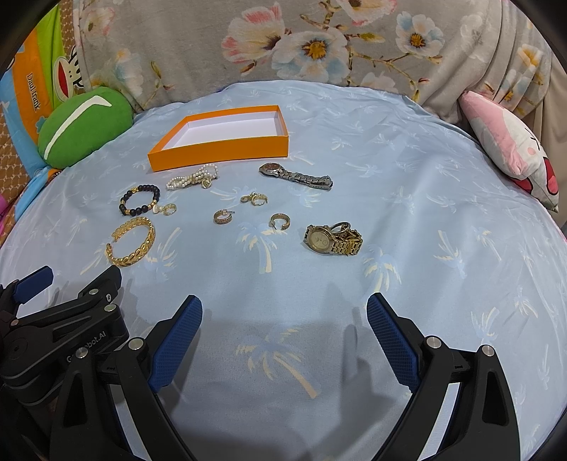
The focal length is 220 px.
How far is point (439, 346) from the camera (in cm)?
6.2
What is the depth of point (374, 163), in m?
0.285
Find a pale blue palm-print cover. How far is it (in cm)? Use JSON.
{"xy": [284, 373], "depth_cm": 11.0}
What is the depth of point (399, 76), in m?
0.465
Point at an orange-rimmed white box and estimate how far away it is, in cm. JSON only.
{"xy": [209, 135], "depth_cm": 36.7}
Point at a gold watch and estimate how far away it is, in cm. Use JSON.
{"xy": [345, 240], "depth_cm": 16.7}
